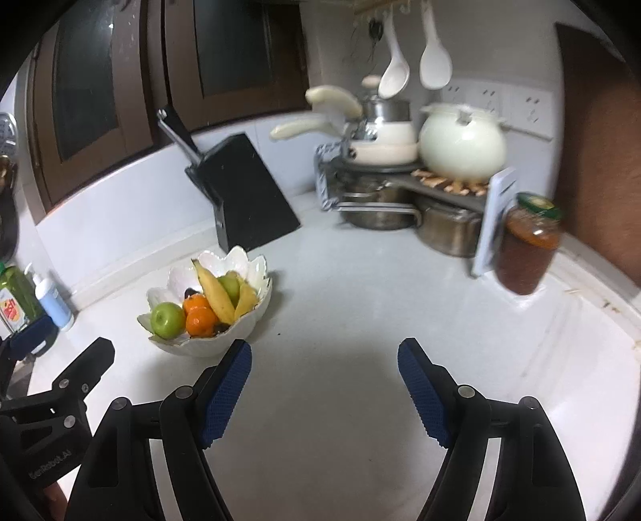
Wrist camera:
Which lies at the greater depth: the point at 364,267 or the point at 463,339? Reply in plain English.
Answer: Probably the point at 364,267.
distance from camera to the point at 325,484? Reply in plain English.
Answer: Roughly 15.7 cm from the viewpoint.
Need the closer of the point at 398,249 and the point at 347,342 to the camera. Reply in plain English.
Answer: The point at 347,342 is closer to the camera.
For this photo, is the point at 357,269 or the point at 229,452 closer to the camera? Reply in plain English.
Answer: The point at 229,452 is the nearer one.
